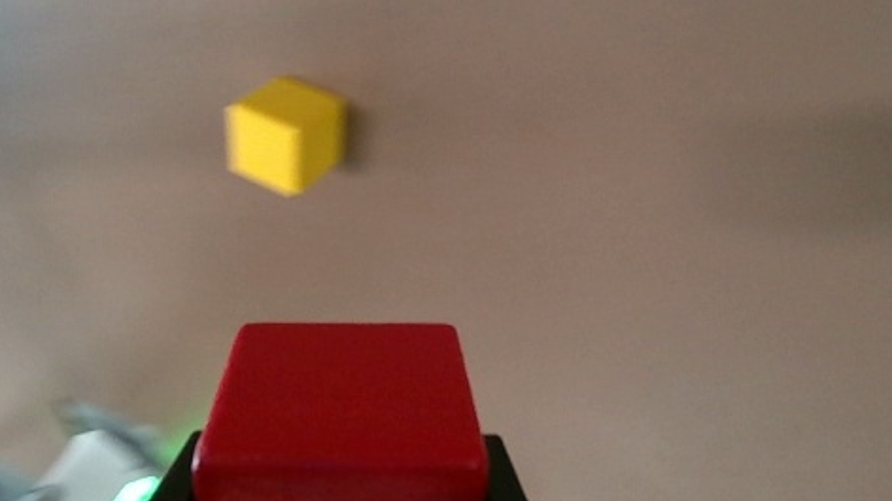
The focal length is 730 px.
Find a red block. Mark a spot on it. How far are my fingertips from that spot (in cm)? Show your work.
Where the fingertips would meet: pixel (353, 473), depth ≈ 16.4 cm
Red block: pixel (341, 458), depth ≈ 11.6 cm
Forward = object depth − fingertip depth = 11.6 − 16.4 = -4.8 cm
Right of the fingertips ≈ 0.1 cm
Down from the fingertips ≈ -2.0 cm
Total distance = √(forward² + right² + down²) = √((-4.8)² + 0.1² + (-2.0)²) = 5.2 cm
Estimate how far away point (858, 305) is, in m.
0.353
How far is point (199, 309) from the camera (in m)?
0.680
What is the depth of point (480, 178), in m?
0.435
